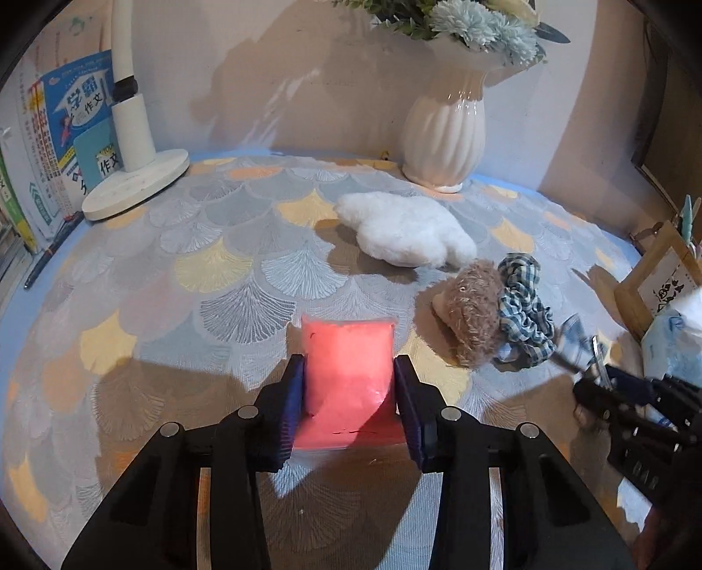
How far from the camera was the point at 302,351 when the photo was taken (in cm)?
13.2

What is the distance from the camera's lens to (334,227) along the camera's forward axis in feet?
0.64

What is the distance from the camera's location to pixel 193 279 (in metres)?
0.15

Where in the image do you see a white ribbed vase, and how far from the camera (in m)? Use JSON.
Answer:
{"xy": [443, 127], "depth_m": 0.208}

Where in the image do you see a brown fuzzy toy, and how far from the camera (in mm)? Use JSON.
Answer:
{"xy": [474, 311], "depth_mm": 122}

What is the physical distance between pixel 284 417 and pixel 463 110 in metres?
0.27

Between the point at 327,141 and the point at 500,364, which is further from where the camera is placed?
the point at 327,141

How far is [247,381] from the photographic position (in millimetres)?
118

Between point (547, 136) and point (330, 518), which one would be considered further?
point (547, 136)

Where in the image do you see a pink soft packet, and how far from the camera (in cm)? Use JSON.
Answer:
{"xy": [347, 373], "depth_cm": 10.1}

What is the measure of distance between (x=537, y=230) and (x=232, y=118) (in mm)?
397

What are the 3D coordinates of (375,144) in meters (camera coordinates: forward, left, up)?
(0.312, -0.036, 0.193)

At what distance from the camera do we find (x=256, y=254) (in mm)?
170

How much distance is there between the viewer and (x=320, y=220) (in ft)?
0.65

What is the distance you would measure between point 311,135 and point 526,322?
31.9cm

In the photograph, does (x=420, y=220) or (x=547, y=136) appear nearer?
(x=420, y=220)

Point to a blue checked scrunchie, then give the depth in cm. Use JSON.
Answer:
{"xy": [524, 307], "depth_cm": 12.5}

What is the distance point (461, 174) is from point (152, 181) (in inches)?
12.74

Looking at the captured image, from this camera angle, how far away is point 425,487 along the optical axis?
0.307 feet

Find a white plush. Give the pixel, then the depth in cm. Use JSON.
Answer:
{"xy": [404, 230], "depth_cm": 15.0}

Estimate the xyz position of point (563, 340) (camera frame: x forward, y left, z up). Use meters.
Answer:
(0.148, -0.157, -0.034)

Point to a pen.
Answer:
(44, 259)

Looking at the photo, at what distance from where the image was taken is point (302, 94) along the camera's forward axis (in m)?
0.26
